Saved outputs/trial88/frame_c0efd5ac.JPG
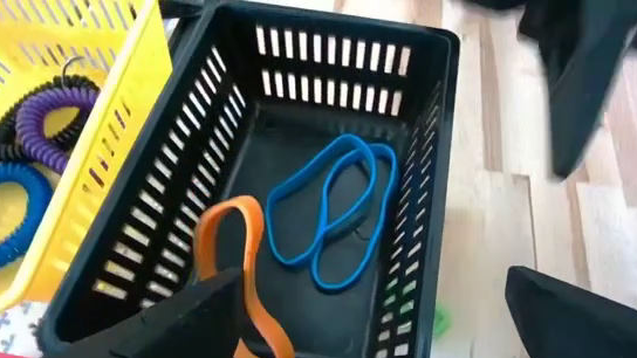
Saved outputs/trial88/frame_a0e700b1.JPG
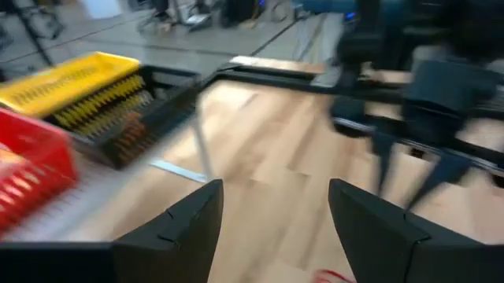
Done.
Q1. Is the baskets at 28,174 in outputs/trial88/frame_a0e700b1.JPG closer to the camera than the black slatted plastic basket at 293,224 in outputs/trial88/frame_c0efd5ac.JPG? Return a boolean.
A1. False

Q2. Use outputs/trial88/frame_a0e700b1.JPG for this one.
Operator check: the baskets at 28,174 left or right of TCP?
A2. Left

